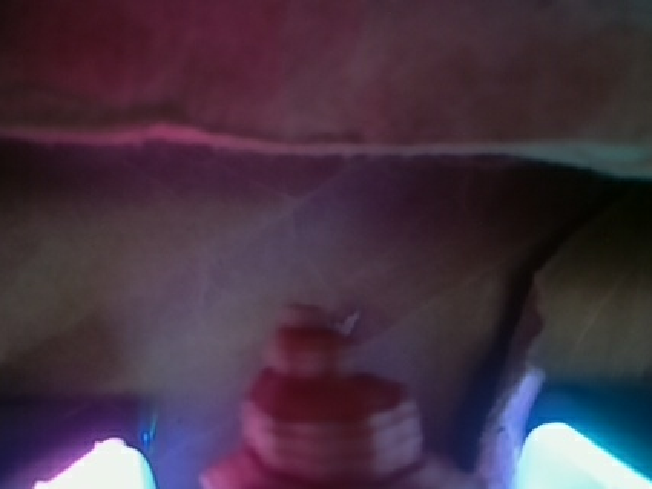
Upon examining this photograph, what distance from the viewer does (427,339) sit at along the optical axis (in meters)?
0.089

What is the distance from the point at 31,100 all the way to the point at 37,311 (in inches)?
1.44

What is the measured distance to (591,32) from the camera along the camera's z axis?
91 mm

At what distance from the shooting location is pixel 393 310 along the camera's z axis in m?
0.089

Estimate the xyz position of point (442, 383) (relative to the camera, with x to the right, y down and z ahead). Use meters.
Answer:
(0.020, 0.024, 0.088)

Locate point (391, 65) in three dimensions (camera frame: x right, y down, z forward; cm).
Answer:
(1.2, -3.2, 9.1)

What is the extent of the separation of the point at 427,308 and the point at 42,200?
69 millimetres

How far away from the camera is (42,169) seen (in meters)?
0.084

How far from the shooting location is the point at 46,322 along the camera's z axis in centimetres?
8.3

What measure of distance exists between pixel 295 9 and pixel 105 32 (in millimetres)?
34

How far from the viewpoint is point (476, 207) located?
0.090 m

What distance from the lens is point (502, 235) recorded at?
0.090 meters

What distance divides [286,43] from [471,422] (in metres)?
0.075

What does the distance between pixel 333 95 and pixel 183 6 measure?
0.030 metres

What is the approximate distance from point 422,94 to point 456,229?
0.025 m

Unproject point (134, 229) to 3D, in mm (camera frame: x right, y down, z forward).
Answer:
(-33, -3, 86)

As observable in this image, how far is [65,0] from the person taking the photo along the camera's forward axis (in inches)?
3.31

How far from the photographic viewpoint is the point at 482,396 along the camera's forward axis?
8.8 centimetres
